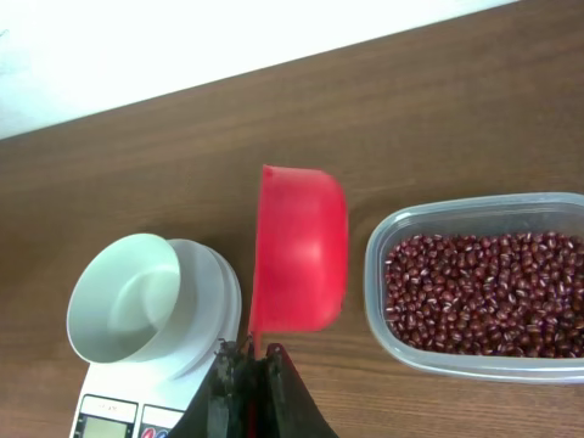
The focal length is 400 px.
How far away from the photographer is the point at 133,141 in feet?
1.944

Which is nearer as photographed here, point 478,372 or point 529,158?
point 478,372

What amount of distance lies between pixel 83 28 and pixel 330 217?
596 millimetres

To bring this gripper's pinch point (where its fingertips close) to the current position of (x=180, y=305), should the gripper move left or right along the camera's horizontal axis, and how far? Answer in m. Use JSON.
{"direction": "left", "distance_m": 0.084}

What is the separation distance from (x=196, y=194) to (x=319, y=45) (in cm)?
26.4

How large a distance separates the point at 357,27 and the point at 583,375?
1.474 feet

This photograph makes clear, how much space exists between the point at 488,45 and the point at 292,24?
0.771 feet

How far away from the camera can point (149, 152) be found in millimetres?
565

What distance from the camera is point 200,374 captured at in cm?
34.0

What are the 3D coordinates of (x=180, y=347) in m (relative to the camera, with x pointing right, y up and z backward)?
(-0.098, -0.113, -0.339)

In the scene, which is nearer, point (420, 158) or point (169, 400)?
point (169, 400)

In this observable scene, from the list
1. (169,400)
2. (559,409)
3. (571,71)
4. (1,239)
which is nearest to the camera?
(559,409)

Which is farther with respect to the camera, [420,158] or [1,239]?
[1,239]

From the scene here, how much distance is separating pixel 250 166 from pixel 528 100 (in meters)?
0.299

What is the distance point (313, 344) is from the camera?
347 millimetres

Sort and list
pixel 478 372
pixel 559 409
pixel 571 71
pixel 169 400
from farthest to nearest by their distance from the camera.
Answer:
pixel 571 71
pixel 169 400
pixel 559 409
pixel 478 372

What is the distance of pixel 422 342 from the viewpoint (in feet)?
0.889

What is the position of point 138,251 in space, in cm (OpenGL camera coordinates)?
(-15.0, -3.1, -37.4)

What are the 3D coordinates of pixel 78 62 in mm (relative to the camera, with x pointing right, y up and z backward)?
(-333, 244, -587)

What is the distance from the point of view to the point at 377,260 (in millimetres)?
292

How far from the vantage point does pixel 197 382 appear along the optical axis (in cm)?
33.7

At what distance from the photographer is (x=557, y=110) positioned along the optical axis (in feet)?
1.286

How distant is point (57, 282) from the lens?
489mm

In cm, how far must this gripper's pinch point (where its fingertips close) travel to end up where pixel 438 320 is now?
21.1

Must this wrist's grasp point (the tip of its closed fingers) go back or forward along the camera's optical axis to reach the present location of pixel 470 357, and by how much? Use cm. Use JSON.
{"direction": "forward", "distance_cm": 14.8}

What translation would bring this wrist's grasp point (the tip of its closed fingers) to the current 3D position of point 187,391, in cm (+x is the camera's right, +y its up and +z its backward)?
(-8.2, -11.5, -24.1)

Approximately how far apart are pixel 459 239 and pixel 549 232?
58 millimetres
